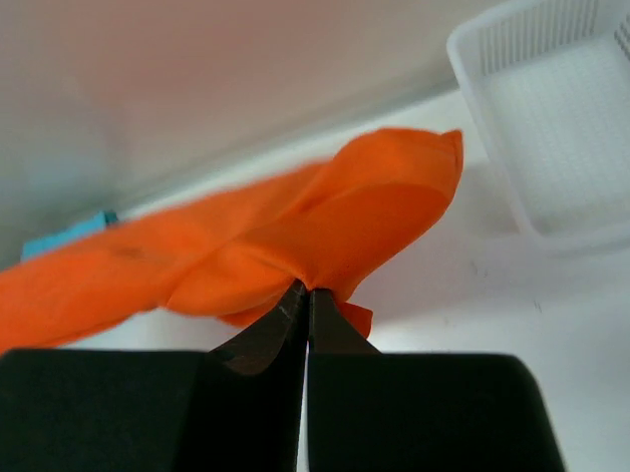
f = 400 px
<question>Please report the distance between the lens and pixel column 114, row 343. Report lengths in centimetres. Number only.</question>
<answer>73.3</answer>
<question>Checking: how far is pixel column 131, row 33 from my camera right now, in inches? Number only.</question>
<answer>18.2</answer>
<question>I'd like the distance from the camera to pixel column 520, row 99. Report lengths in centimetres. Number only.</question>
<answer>57.6</answer>
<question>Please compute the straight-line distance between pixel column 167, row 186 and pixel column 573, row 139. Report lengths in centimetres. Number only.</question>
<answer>69.7</answer>
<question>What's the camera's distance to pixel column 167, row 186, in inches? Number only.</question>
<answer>30.7</answer>
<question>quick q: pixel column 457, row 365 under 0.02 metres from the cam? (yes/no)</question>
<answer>No</answer>
